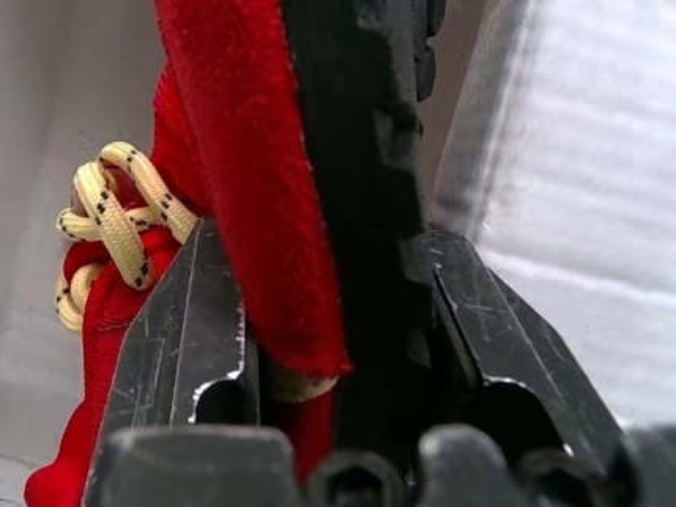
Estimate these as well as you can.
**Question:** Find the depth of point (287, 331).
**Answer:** Roughly 6.4 cm

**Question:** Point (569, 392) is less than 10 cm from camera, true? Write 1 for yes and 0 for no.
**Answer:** 1

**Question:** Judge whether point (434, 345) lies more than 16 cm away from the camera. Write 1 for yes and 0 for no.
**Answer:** 0

